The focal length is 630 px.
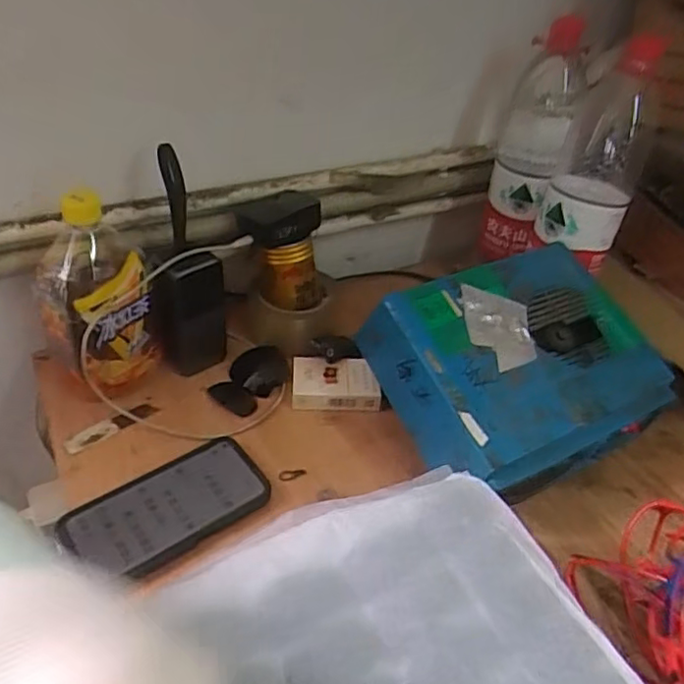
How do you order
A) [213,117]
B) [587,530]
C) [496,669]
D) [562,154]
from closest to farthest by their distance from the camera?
1. [496,669]
2. [587,530]
3. [213,117]
4. [562,154]

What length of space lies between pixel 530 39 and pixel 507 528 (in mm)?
581

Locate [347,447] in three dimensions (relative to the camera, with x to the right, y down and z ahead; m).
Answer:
(0.005, 0.101, 0.605)

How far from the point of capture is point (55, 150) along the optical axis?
2.259 ft

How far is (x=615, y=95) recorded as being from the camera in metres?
0.64

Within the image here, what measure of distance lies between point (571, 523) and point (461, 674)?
26.9 cm

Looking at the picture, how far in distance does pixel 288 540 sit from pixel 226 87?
0.39 metres

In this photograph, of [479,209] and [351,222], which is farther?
[479,209]

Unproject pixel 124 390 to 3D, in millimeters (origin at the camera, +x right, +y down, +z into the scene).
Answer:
(-215, 48, 627)

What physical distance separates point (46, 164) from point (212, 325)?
0.28 meters

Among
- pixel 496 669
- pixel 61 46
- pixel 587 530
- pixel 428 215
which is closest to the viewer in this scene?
pixel 496 669

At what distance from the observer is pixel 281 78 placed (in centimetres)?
55.4

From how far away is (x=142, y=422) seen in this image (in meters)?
0.60

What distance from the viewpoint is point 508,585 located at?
37.7cm

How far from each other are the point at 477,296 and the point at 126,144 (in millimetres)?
380

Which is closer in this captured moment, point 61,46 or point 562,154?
point 61,46

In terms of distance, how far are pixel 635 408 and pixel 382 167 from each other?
38.4 centimetres

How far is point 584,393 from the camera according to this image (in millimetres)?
550

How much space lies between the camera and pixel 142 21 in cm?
42.2

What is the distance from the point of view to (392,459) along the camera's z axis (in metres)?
0.60

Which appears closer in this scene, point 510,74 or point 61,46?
point 61,46

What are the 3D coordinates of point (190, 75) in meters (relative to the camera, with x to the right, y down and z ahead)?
(-0.127, -0.223, 0.530)

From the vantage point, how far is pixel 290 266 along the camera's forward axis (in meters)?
0.66
